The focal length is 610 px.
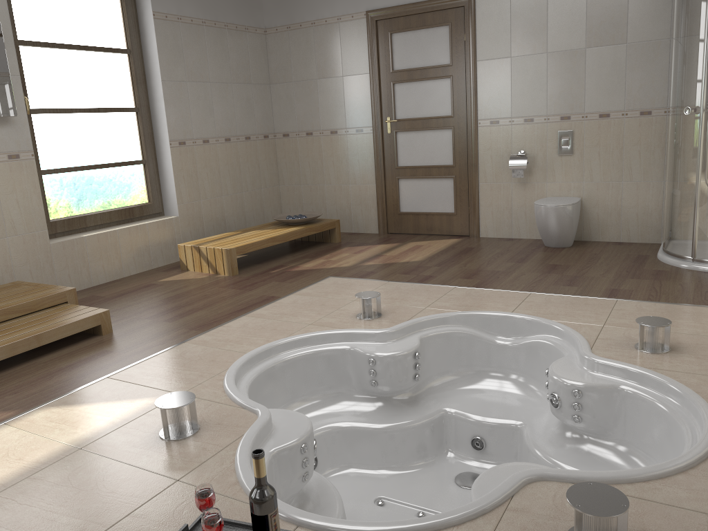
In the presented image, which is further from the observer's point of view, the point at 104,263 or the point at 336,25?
the point at 336,25

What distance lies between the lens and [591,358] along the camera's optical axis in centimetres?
273

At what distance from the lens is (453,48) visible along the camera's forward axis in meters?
5.46

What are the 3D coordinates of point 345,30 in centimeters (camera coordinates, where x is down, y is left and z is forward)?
(-227, 8, 594)

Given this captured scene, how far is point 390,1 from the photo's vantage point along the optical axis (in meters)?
5.64

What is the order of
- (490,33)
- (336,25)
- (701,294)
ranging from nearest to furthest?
(701,294) < (490,33) < (336,25)

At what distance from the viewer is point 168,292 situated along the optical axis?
4445mm

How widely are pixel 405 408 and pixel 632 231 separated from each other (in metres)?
2.90

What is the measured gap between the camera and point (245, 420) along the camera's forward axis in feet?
7.86

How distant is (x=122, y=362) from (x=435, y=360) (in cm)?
167

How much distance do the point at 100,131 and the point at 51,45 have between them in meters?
0.72

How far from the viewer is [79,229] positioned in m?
4.87

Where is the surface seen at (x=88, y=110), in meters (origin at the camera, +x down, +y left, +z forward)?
(-1.23, 2.11, 4.87)

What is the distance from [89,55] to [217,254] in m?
1.88

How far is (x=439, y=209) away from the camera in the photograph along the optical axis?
5899mm

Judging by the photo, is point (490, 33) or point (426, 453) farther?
point (490, 33)

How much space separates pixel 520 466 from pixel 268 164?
508 centimetres

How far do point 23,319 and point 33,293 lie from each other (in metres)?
0.31

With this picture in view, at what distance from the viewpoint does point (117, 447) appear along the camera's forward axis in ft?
7.38

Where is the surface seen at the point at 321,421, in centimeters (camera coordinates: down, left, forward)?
(81, 17, 319)

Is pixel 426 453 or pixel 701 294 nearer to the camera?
pixel 426 453

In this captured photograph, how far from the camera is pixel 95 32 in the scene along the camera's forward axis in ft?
16.1

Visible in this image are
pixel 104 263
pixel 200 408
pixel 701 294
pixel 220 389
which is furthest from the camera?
pixel 104 263
